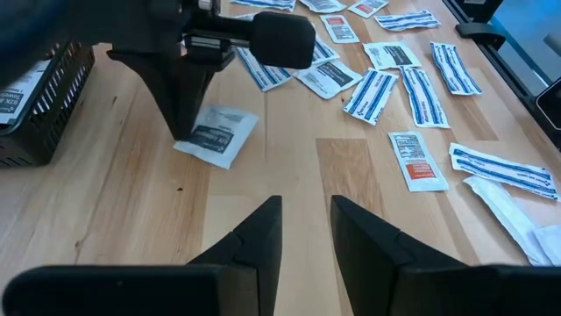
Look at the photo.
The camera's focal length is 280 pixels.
Claim one: the white packet at (425, 179) sits left of the blue-striped packet at (529, 176). Claim two: the white packet at (425, 179) sits right of the blue-striped packet at (529, 176). Which claim is true, the second claim or the first claim?
the first claim

Is the bandage packet at (462, 86) farther from the right or left edge of the photo?
left

To look directly at the blue-striped packet at (529, 176), should a person sharing the camera's viewpoint turn left or right?
right

